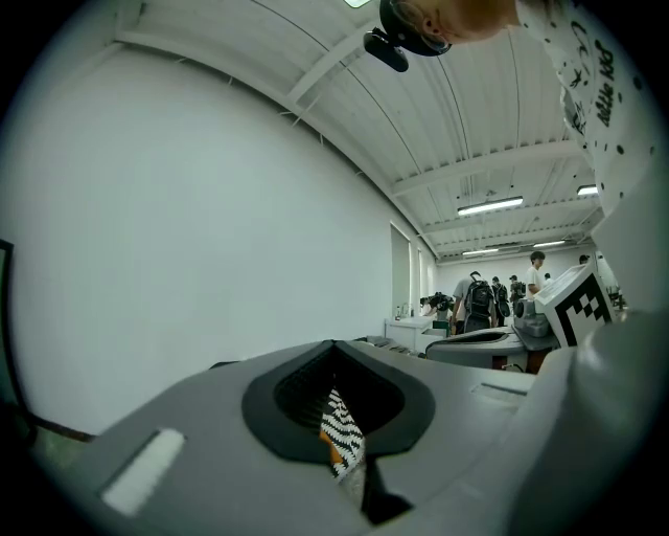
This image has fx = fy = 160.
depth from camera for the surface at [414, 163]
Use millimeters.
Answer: 1752 millimeters
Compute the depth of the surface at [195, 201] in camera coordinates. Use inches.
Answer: 26.1 inches
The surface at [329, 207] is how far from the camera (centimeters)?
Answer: 144.4 centimeters
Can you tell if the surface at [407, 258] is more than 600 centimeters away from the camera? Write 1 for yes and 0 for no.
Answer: 0
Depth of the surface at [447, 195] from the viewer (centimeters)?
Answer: 223.5 centimeters
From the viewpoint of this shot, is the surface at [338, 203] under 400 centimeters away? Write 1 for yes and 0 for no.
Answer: 1
